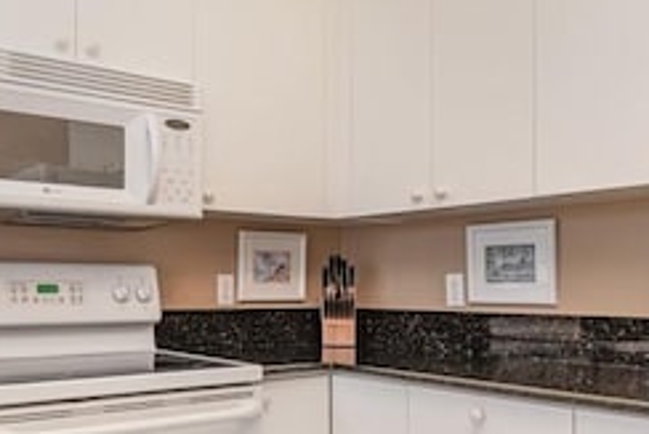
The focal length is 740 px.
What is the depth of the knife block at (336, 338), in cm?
246.9
